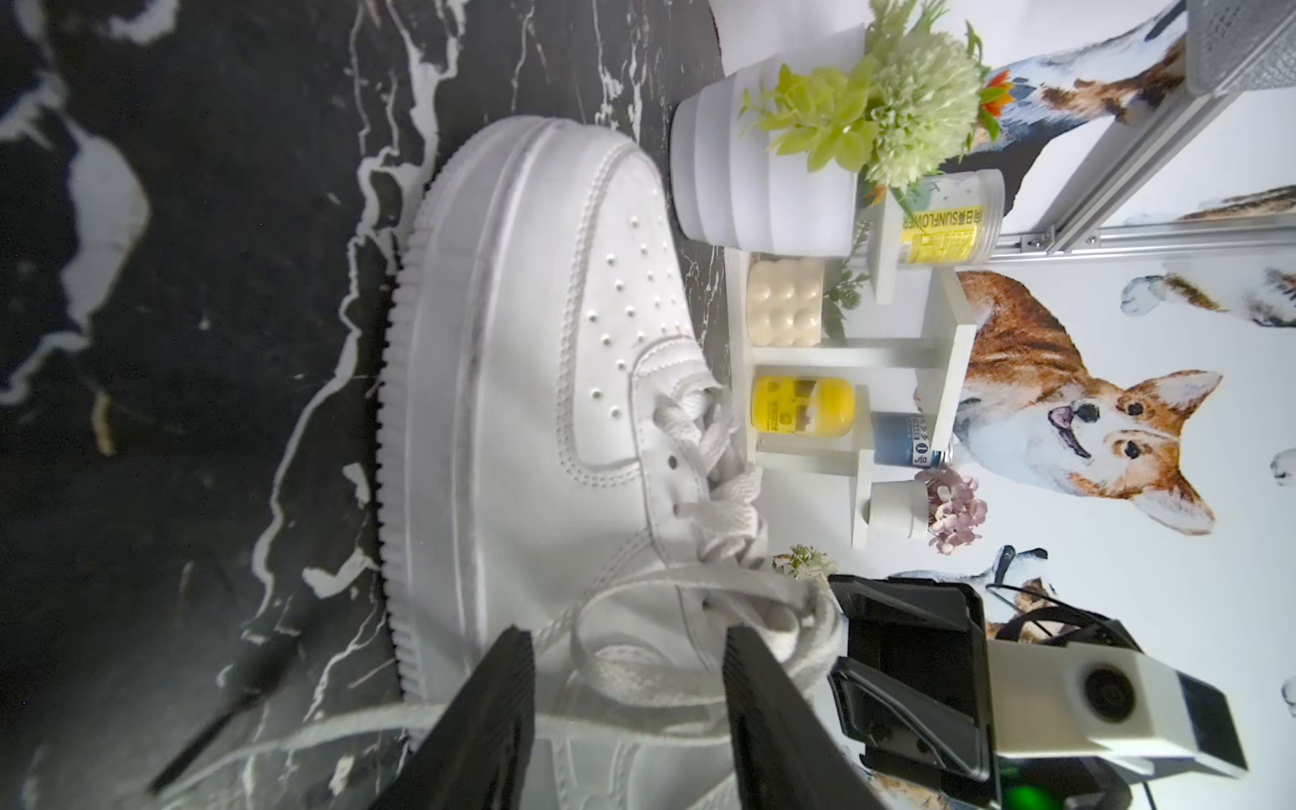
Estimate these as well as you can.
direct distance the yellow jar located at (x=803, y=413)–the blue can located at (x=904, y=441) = 119 mm
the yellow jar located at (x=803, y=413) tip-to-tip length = 124 mm
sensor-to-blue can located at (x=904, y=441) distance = 543 mm
